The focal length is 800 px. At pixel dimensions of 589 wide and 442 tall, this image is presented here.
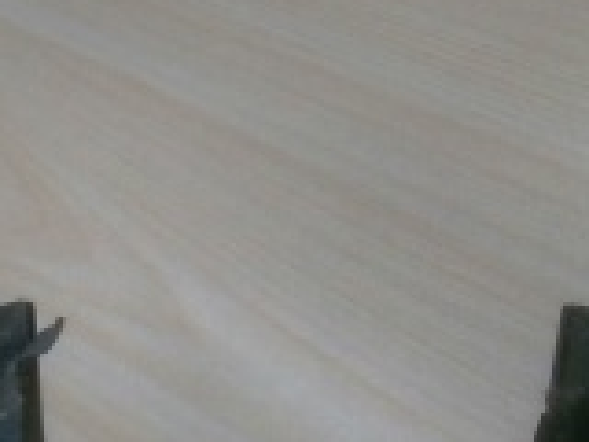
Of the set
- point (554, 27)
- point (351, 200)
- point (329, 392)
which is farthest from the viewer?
point (554, 27)

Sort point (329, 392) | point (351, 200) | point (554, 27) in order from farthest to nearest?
point (554, 27), point (351, 200), point (329, 392)

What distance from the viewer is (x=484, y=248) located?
6.23 inches

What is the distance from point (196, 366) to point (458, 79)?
0.294 ft

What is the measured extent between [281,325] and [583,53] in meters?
0.094

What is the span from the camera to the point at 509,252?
0.516ft

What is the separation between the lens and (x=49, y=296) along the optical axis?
0.165m

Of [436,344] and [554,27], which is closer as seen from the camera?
[436,344]

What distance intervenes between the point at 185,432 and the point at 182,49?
0.352ft

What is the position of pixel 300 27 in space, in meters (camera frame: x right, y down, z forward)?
(0.001, -0.048, 0.208)

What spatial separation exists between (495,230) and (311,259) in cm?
3.6

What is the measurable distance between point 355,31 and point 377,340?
0.289 ft

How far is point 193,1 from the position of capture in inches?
8.72

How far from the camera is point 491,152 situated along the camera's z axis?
0.568 feet

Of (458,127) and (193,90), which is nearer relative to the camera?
(458,127)

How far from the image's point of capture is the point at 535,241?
158 mm

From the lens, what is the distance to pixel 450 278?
155 mm

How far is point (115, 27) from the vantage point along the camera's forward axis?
220 millimetres

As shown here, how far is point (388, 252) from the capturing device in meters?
0.161

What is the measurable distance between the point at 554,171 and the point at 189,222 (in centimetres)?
7.5

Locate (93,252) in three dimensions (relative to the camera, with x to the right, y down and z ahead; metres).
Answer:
(-0.044, 0.007, 0.171)

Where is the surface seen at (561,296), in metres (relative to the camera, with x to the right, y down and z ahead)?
(0.048, 0.014, 0.150)

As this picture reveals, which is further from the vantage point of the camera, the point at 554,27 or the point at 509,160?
the point at 554,27
